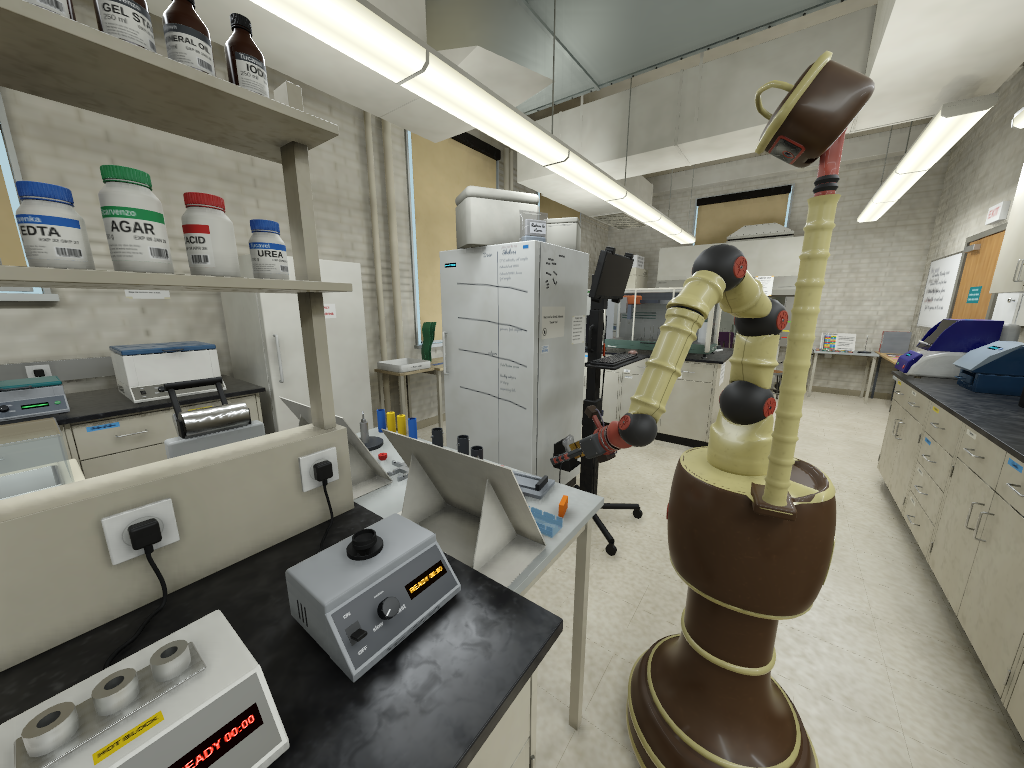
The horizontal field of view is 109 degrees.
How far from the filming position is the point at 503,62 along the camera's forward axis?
2102 mm

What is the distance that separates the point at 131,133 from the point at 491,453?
2.985m

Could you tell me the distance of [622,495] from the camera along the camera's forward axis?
112.55 inches

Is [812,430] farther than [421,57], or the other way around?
[812,430]

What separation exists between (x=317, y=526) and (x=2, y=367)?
8.315 ft

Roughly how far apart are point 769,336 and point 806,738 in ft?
3.915

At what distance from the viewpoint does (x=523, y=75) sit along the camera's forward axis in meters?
2.217

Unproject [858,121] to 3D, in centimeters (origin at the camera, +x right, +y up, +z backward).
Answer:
(251.3, 190.4, -267.1)

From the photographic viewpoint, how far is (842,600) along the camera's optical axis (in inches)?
72.64

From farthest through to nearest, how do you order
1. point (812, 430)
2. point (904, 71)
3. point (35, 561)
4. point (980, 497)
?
point (812, 430), point (904, 71), point (980, 497), point (35, 561)

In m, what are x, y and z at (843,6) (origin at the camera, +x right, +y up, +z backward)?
(2.727, 3.105, -3.030)

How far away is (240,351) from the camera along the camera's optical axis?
2628mm

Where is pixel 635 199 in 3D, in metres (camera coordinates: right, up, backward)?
(1.105, 1.651, -3.295)

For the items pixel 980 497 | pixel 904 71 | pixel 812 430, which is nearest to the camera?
pixel 980 497

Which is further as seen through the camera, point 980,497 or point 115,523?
point 980,497

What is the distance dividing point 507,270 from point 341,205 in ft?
6.739

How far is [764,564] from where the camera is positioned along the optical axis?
35.19 inches

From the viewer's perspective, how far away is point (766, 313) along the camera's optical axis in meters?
0.903

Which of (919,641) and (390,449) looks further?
(919,641)

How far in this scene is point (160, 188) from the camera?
93.45 inches

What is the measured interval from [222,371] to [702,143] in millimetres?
4201

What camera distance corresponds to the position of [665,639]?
138.2 centimetres

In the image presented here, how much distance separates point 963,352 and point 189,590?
13.591ft
